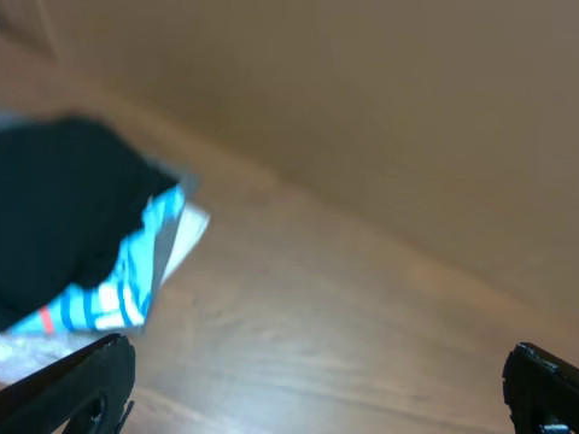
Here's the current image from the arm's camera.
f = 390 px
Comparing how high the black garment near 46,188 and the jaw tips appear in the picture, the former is higher.
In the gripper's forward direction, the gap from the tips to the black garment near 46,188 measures 29.4 cm.
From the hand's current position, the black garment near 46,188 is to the left.
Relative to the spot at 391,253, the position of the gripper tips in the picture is lower.
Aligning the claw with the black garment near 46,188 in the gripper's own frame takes 27.9 cm left and 7.3 cm down.
